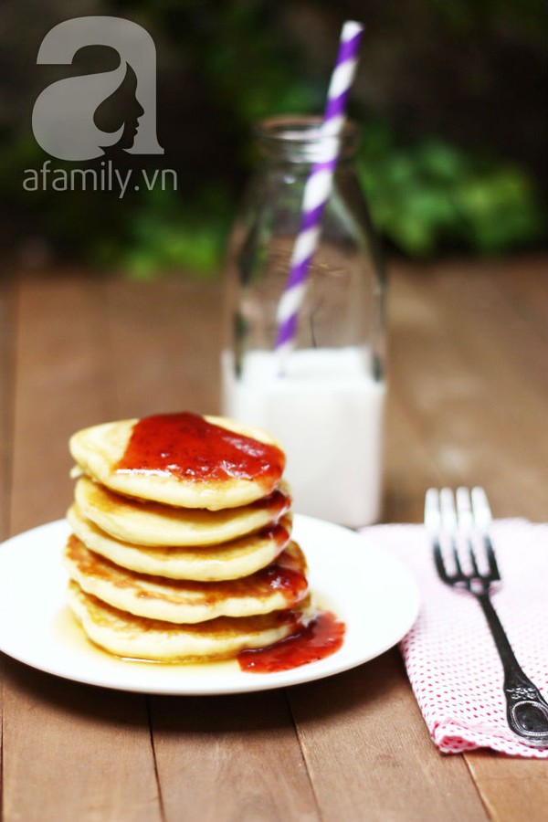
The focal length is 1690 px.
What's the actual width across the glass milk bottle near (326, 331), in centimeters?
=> 6.8 centimeters.
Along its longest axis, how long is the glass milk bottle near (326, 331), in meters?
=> 0.176 meters.
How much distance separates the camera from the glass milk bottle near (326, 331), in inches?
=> 29.1 inches.
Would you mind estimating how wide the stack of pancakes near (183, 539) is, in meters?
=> 0.089 meters.
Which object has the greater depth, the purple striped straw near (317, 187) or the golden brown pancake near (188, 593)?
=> The purple striped straw.
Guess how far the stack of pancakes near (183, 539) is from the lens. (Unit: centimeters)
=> 57.2 centimeters.
